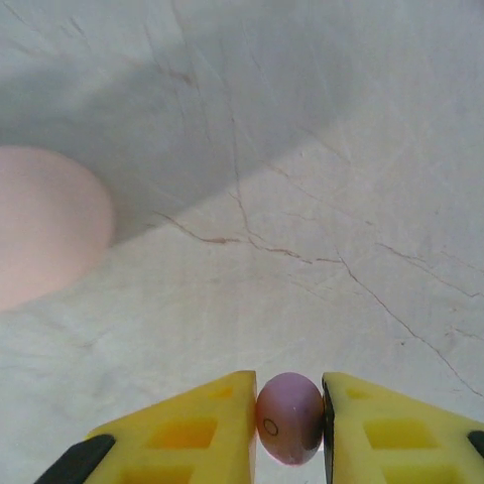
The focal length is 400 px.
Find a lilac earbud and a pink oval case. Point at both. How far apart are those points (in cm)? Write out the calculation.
Lilac earbud: pixel (288, 415), depth ≈ 8.1 cm
Pink oval case: pixel (26, 237), depth ≈ 11.0 cm
Gap in the image plane ≈ 8.2 cm
Depth gap = 11.0 - 8.1 = 2.9 cm
Total distance = √(gap in the image plane² + depth gap²) = √(8.2² + 2.9²) = 8.7 cm
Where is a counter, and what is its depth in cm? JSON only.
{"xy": [389, 223], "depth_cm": 15.0}
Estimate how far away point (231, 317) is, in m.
0.14
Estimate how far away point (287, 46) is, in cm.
13.3
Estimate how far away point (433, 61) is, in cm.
14.4
